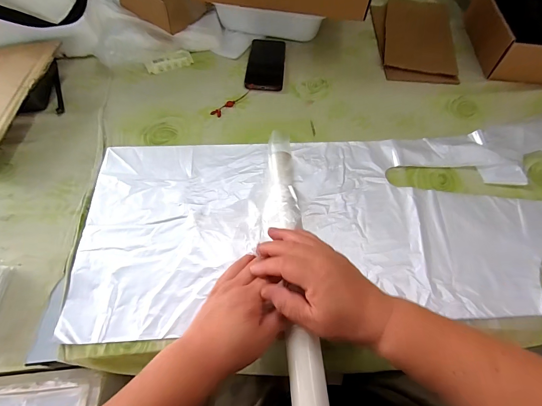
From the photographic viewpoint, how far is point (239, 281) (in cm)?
33.4

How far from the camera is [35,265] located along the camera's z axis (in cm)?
39.9

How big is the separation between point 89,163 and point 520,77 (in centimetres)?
83.6

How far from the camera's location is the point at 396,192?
0.465 metres

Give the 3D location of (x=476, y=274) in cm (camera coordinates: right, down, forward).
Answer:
(28.9, 10.0, 39.7)

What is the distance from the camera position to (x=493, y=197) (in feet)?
1.501

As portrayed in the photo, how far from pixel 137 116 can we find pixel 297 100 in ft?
0.992

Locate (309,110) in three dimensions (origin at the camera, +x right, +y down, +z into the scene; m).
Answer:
(0.075, -0.177, 0.556)

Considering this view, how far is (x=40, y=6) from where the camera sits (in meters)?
0.522

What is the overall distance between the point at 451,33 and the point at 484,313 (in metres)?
0.628

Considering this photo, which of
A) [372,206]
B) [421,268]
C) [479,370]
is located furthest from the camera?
[372,206]

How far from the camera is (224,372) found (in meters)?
0.291

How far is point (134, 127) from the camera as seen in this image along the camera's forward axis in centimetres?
52.8

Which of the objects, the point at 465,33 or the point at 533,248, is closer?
the point at 533,248

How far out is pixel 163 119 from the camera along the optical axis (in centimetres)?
54.2

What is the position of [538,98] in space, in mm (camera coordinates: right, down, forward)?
(525, -204, 564)

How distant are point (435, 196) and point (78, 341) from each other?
54.0 cm

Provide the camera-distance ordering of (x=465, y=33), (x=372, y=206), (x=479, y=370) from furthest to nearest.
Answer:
(x=465, y=33) > (x=372, y=206) > (x=479, y=370)

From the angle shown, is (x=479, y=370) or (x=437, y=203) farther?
(x=437, y=203)

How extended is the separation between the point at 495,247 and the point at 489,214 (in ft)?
0.190

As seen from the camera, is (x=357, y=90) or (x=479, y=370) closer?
(x=479, y=370)

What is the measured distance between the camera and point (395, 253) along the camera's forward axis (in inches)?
16.17

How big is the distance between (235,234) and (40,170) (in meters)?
0.344
